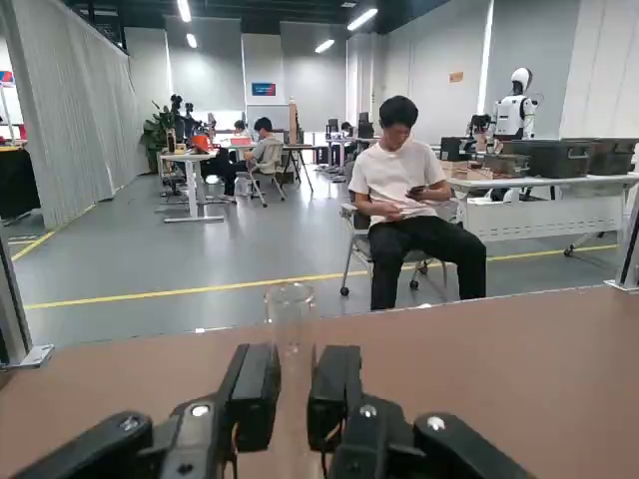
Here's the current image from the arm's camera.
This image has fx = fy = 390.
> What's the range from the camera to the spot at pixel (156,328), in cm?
219.1 centimeters.
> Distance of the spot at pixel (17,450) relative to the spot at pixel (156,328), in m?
1.906 meters.
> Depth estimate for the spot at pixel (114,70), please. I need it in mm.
5724 millimeters.
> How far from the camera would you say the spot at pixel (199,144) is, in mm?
4496 millimeters.
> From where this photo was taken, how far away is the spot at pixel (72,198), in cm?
452.4 centimeters.
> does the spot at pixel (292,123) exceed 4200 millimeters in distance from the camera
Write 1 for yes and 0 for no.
1
